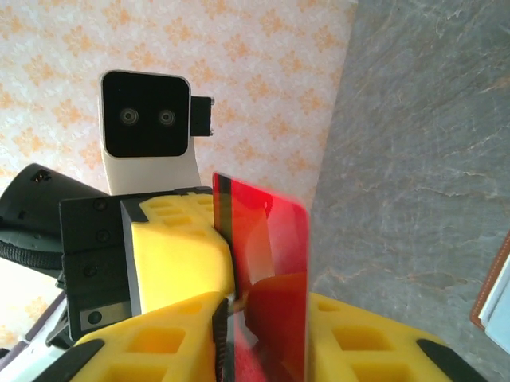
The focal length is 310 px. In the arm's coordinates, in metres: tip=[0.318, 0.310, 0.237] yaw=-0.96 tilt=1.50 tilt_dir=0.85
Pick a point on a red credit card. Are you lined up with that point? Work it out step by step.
Red credit card: at (271, 263)
Spot straight below the gripper: (259, 305)
Offset right in the image ≈ 0.027 m
Offset up in the image ≈ -0.004 m
Image right, in the arm's axes = (cos(yaw), sin(yaw)) = (cos(-0.96), sin(-0.96)) = (0.574, -0.819)
Image up, in the arm's axes = (-sin(yaw), cos(yaw)) = (0.819, 0.574)
Move = offset right × image right + offset up × image up = 0.027 × (0.574, -0.819) + (-0.004) × (0.819, 0.574) = (0.012, -0.024) m
Goal = tip + move = (0.318, 0.310) + (0.012, -0.024) = (0.330, 0.286) m
Distance to move = √(0.012² + (-0.024)²) = 0.027 m
Lined up (within 0.02 m)? 0.027 ≥ 0.02, so no
